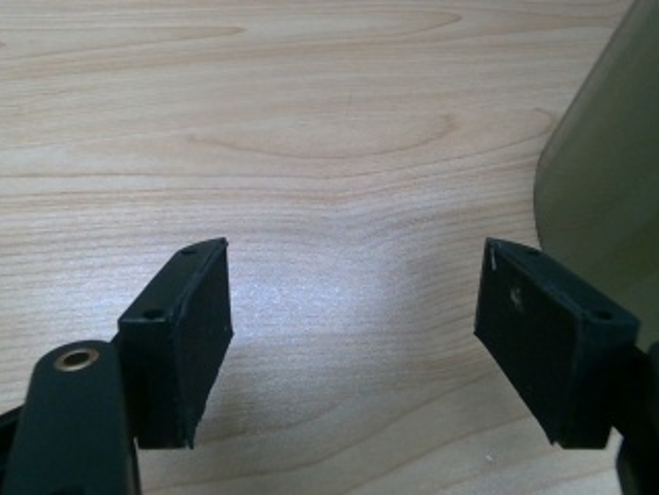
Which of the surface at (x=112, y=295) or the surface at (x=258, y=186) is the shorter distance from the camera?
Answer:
The surface at (x=112, y=295).
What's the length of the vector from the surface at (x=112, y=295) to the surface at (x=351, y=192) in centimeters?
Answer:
8.0cm.
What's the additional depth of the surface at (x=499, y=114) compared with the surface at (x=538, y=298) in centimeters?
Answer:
9.8cm.
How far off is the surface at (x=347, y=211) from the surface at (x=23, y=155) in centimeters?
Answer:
10.7cm.
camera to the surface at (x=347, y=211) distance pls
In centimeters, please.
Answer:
14.6cm.
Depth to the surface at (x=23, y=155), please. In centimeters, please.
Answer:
13.9cm.
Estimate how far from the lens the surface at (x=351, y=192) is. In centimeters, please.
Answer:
14.9cm.
